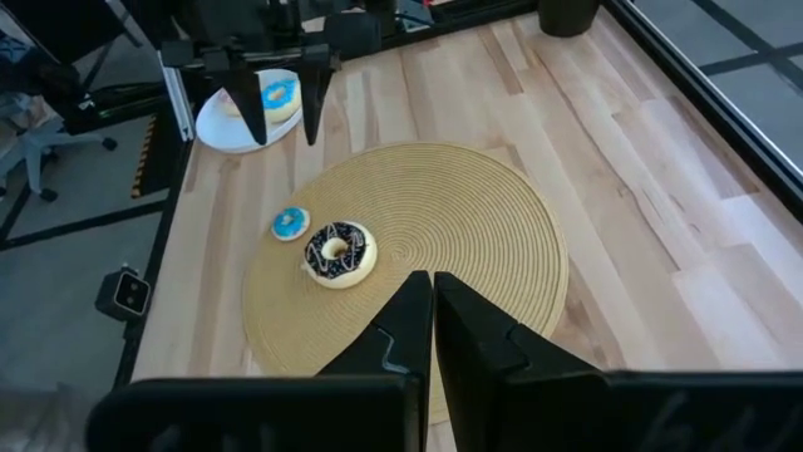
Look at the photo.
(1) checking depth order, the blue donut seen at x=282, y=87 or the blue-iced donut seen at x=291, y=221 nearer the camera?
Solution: The blue-iced donut
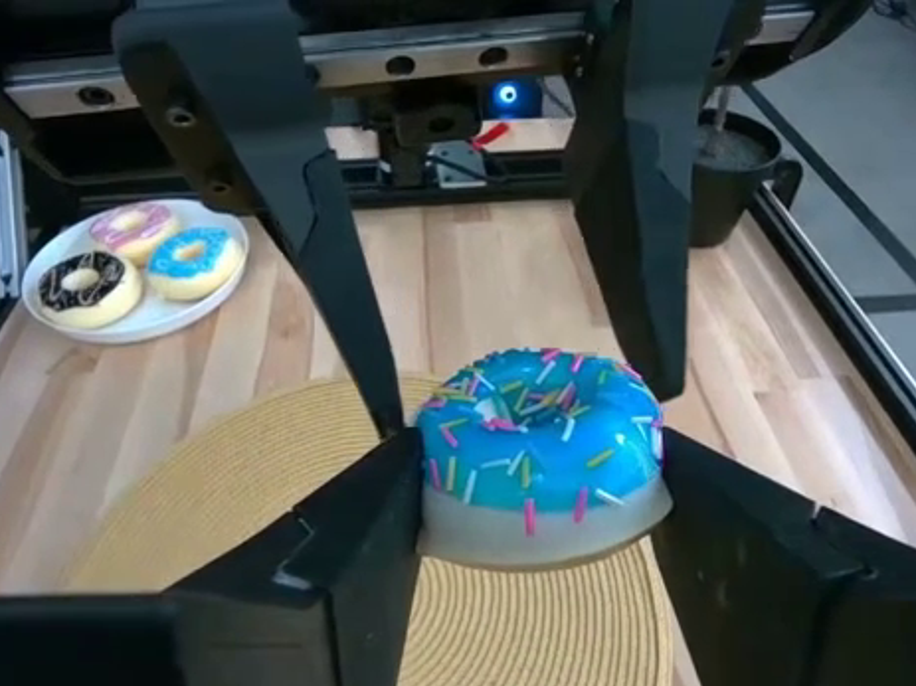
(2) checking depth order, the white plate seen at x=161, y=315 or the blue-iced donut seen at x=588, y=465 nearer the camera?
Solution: The blue-iced donut
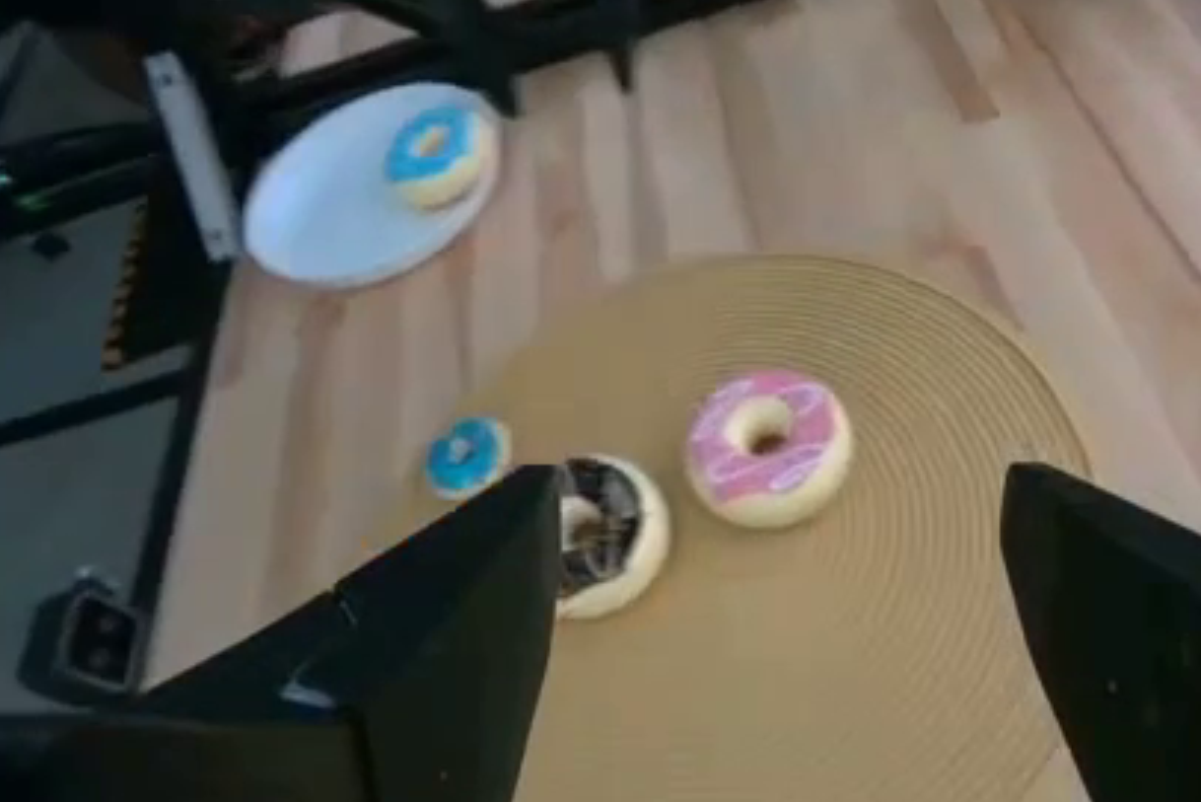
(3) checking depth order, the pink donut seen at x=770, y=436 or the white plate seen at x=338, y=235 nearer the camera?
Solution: The pink donut
